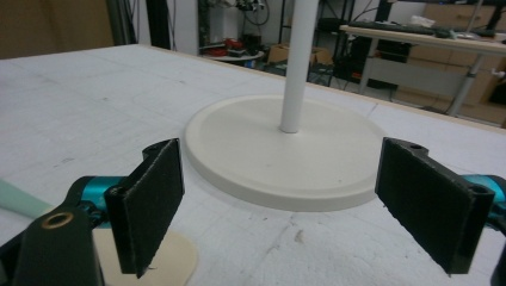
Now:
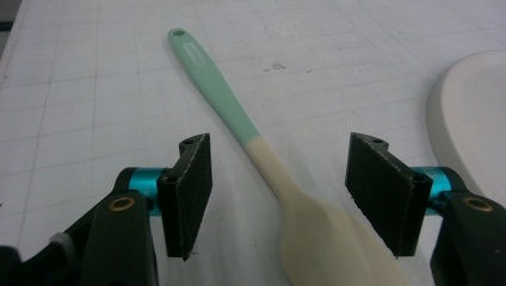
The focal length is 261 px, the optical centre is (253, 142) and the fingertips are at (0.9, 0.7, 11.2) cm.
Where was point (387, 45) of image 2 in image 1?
[155, 120]
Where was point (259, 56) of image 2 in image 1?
[48, 159]
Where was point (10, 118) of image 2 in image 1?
out of view
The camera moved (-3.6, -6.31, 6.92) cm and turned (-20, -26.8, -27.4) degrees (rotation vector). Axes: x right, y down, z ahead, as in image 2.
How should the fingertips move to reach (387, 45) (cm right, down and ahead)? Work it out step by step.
Match in image 1: (155, 120)
Lens distortion: small
Corrected for the turn = (155, 120) rotated by (20, 26.8, 27.4) degrees = (320, 10)
Disparity in x = 320 − 387 = -67 px
Pixels from centre = 320 − 253 = 67 px
Depth = (focal length × move right − pixels from centre × move ahead) ÷ disparity = (261 × (-3.6) − 67 × 6.92) ÷ (-67) = (-939.6 − 463.64) ÷ (-67) = -1403.24 ÷ (-67) = 20.9 cm
Right of the camera ≈ 10.9 cm
Down from the camera ≈ -7.8 cm
From the fingertips = (right, down, depth) − fingertips = (10.9, -7.8, 20.9) − (0.9, 0.7, 11.2) = (10.0, -8.5, 9.7) cm
Between the fingers? no
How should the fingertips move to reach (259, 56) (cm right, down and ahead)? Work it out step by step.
Match in image 1: (48, 159)
Lens distortion: small
Corrected for the turn = (48, 159) rotated by (20, 26.8, 27.4) degrees = (222, 14)
Disparity in y = 14 − 56 = -42 px
Pixels from centre = 14 − 142 = -128 px
Depth = (focal length × move down − pixels from centre × move ahead) ÷ disparity = (261 × (-6.31) − (-128) × 6.92) ÷ (-42) = (-1646.91 − (-885.76)) ÷ (-42) = -761.15 ÷ (-42) = 18.1 cm
Right of the camera = (x − centre x) × depth ÷ focal length = (259 − 253) × 18.1 ÷ 261 = 0.4 cm
Down from the camera = (y − centre y) × depth ÷ focal length = (56 − 142) × 18.1 ÷ 261 = -6.0 cm
From the fingertips = (right, down, depth) − fingertips = (0.4, -6.0, 18.1) − (0.9, 0.7, 11.2) = (-0.5, -6.7, 6.9) cm
Between the fingers? no
